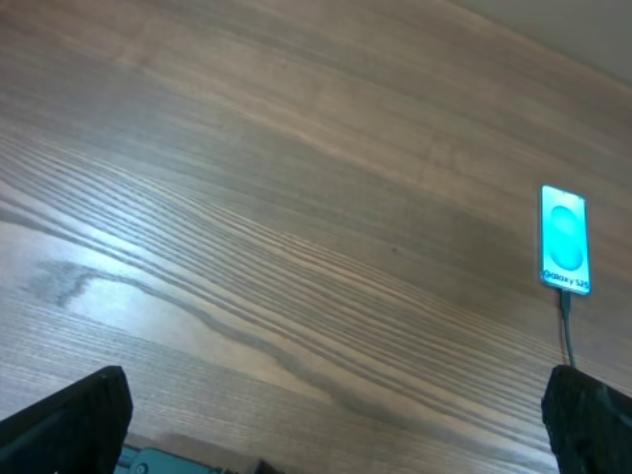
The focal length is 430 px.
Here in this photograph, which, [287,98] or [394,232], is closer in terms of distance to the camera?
[394,232]

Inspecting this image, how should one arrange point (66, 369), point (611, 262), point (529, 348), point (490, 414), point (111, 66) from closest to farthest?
1. point (66, 369)
2. point (490, 414)
3. point (529, 348)
4. point (111, 66)
5. point (611, 262)

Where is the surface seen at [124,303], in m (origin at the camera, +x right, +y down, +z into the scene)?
(-0.179, 0.062, 0.410)

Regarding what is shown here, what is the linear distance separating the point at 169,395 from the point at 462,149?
1.498 ft

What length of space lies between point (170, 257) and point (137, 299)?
5.0 centimetres

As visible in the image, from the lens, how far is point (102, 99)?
0.490 metres

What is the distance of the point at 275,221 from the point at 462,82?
367 mm

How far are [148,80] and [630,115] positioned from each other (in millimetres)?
735

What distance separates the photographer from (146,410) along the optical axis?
0.379m

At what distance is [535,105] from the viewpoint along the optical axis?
0.631 metres

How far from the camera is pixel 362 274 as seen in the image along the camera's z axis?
1.533 ft

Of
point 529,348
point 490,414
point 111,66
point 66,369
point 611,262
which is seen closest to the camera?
point 66,369

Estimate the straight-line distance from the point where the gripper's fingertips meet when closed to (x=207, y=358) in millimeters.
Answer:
336

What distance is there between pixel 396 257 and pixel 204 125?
26.9 cm

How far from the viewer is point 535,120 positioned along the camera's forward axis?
2.031 ft

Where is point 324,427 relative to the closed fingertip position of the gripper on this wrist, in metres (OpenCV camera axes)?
(0.004, 0.145, 0.305)

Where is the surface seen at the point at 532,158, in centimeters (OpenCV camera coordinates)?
(30.8, -11.1, 58.7)

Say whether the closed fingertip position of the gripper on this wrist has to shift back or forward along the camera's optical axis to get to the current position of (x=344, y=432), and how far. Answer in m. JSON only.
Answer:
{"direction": "forward", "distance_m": 0.306}

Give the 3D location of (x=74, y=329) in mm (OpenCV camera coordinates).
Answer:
(-216, 83, 393)

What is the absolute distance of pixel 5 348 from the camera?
1.240ft

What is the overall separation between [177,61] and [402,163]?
30.5cm

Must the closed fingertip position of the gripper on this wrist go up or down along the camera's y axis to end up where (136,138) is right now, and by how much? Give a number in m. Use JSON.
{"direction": "up", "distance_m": 0.141}

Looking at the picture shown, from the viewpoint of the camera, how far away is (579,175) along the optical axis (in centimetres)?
59.3

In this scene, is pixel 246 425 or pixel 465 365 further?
pixel 465 365

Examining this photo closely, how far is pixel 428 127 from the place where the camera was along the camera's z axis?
0.571 meters

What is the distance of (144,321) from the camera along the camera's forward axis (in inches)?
16.02
